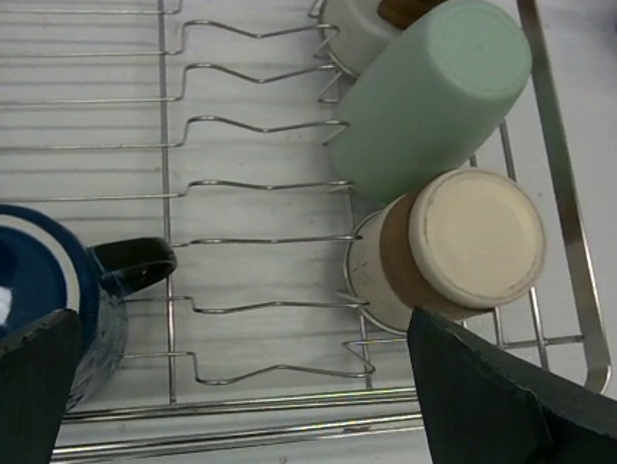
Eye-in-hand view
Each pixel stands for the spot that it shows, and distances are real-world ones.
The straight-line distance between the point at <399, 280> and the point at <214, 69> is 19.9cm.
The point at <399, 280> appears at a camera distance of 26.6cm.
Straight-line distance, the point at <508, 30> to the point at <363, 249>: 12.1cm.
The distance from the point at <36, 25> to the point at <109, 36> is 4.7cm.
Looking through the camera, the point at <515, 82> is about 25.4cm away.
Looking through the camera, the point at <508, 30> is about 26.0cm away.
The depth of the point at <36, 25> is 35.7cm.
